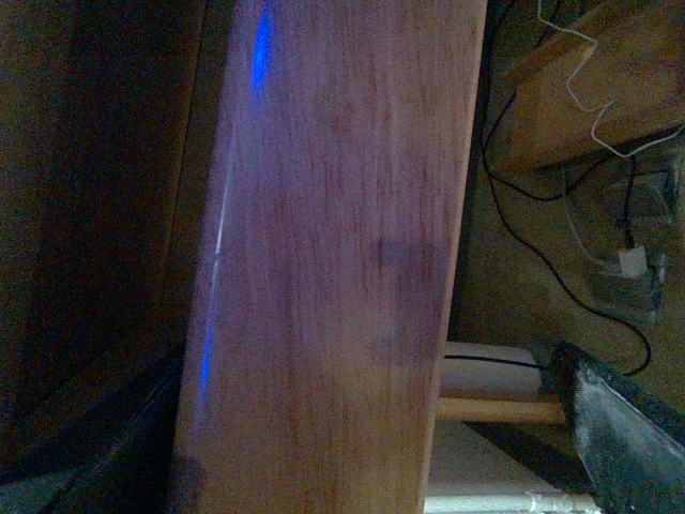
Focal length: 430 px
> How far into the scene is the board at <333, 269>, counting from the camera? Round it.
about 0.08 m
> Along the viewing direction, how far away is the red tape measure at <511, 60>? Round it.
I can't see the red tape measure here.
